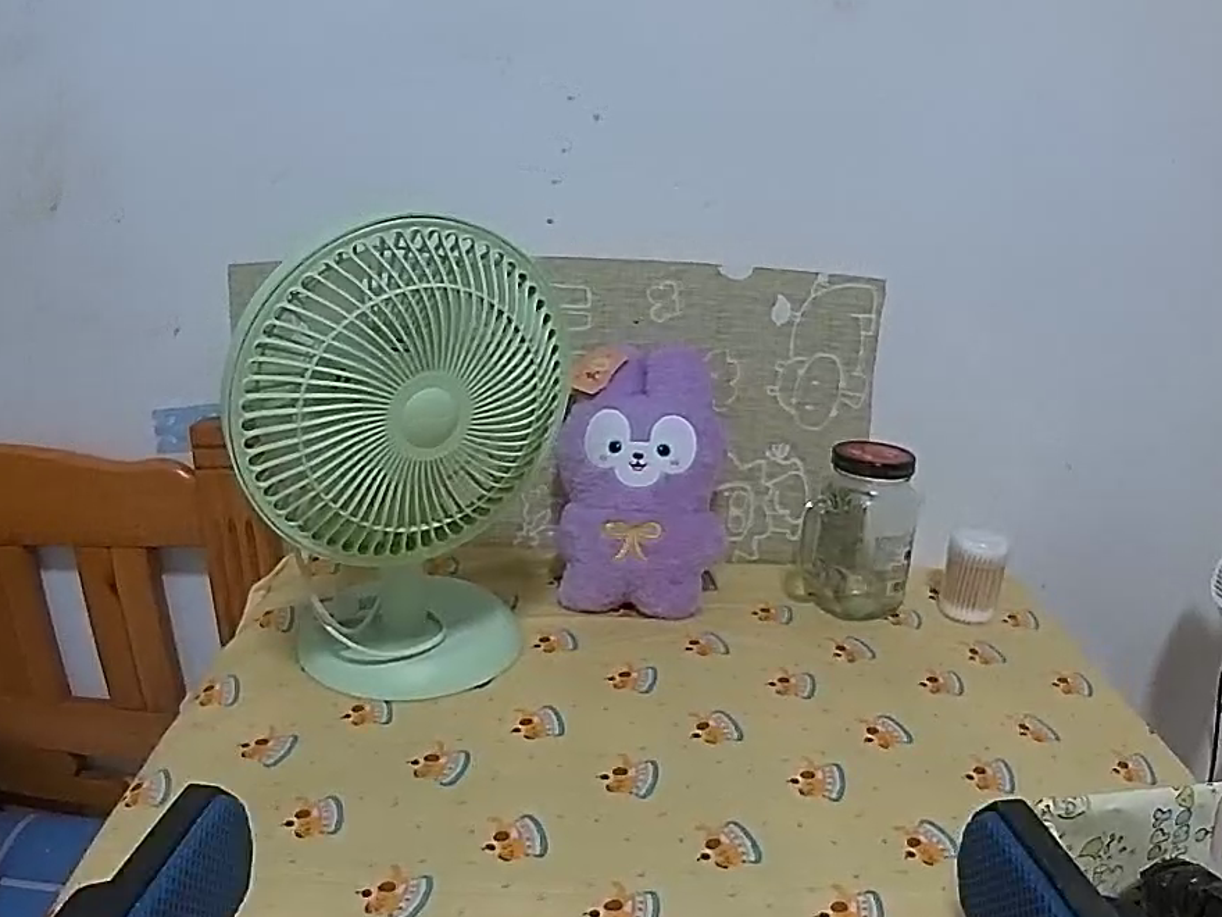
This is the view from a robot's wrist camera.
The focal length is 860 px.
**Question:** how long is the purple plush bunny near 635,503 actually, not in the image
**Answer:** 223 mm

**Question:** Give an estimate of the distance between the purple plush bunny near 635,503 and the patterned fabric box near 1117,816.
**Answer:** 441 mm

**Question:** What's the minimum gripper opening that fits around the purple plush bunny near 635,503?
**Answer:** 130 mm

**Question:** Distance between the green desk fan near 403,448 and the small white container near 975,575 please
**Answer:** 497 mm

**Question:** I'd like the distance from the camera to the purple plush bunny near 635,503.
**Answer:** 679 mm

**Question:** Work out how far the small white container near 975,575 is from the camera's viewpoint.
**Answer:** 694 mm

